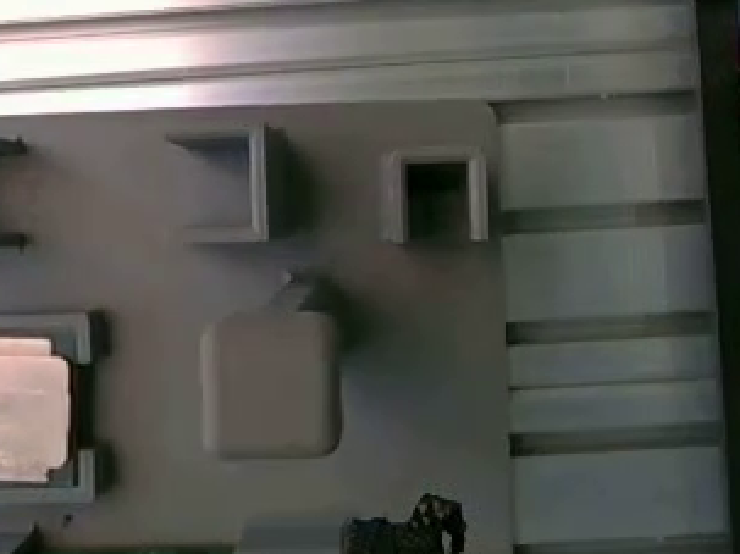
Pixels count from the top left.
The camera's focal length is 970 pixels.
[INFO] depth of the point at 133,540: 35.3 centimeters.
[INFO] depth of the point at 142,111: 34.2 centimeters.
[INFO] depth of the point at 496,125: 34.4 centimeters.
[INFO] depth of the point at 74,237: 34.5 centimeters.
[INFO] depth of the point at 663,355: 35.4 centimeters.
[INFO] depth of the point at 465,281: 34.7 centimeters.
